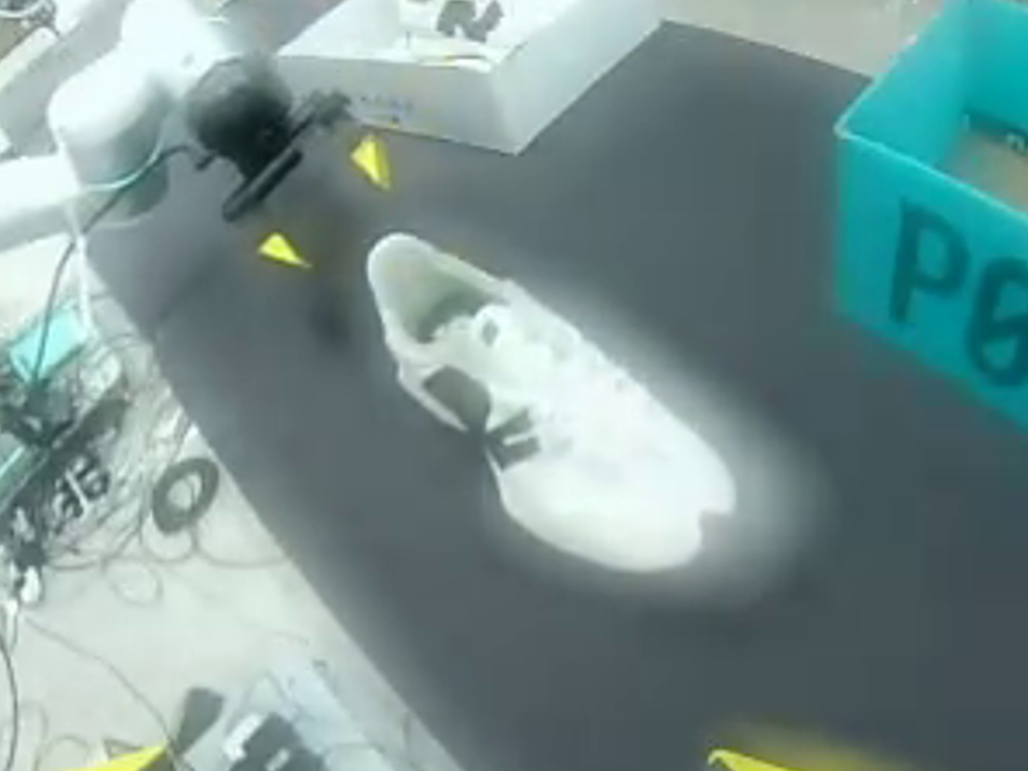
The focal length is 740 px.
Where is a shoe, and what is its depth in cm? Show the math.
Location: (560, 401)
Edge pixels: (487, 458), (588, 339)
Span in pixels = √((588 − 487)² + (458 − 339)²) = 156 px
Real span ≈ 9.6 cm
Distance from the camera = focal length × real span ÷ span in pixels = 740 × 9.6 ÷ 156 = 45.5 cm
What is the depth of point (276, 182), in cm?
55.6
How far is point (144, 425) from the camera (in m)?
1.91
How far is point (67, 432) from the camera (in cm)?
190.9
